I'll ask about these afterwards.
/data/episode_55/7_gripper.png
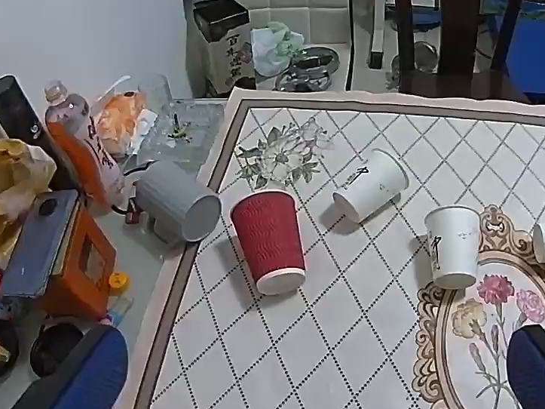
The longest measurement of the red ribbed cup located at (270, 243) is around 133 millimeters.
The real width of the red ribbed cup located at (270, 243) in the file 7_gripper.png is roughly 79 millimeters.
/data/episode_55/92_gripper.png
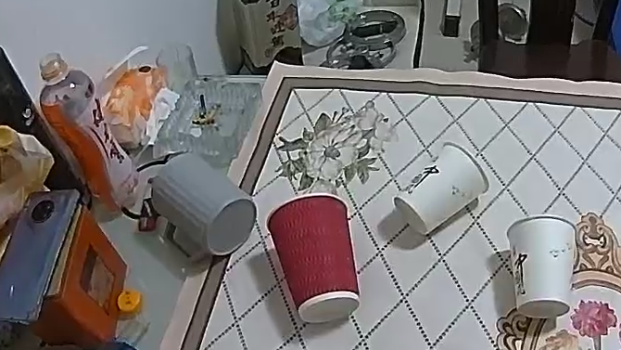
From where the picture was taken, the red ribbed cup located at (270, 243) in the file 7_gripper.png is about 561 millimeters away.
